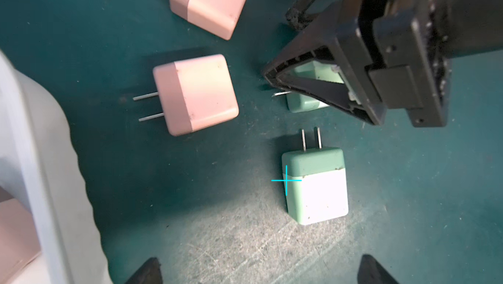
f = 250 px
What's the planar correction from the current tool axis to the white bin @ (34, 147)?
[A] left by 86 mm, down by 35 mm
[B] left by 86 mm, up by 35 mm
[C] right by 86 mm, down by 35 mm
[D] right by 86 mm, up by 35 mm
[B] left by 86 mm, up by 35 mm
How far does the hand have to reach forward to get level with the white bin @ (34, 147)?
16 mm.
